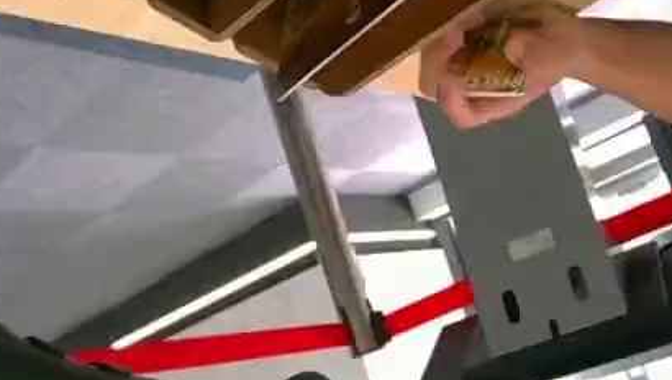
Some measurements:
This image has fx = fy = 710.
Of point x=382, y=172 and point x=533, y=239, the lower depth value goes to point x=533, y=239.
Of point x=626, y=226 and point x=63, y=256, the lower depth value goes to point x=626, y=226.
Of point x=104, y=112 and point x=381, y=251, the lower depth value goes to point x=104, y=112.
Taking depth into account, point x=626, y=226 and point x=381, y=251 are 2.62 metres apart.
